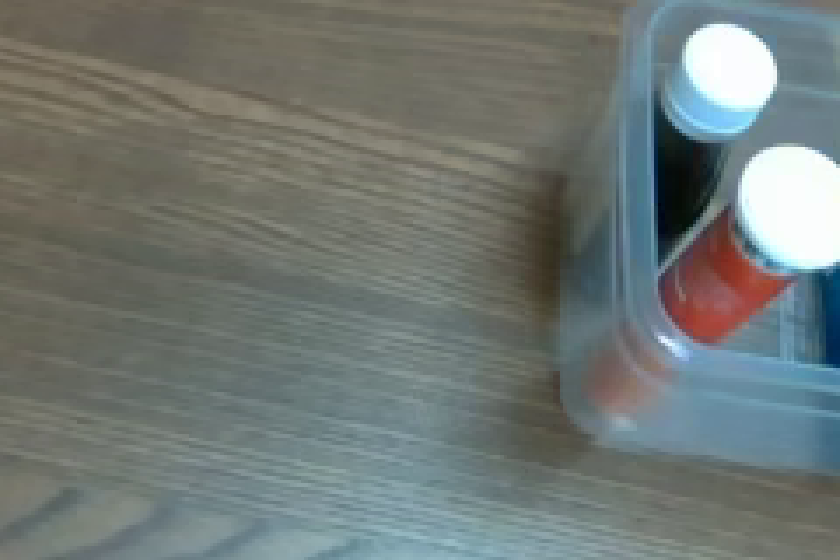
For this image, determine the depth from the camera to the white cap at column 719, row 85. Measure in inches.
roughly 13.0 inches

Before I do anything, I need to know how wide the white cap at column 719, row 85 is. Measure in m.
roughly 0.027 metres

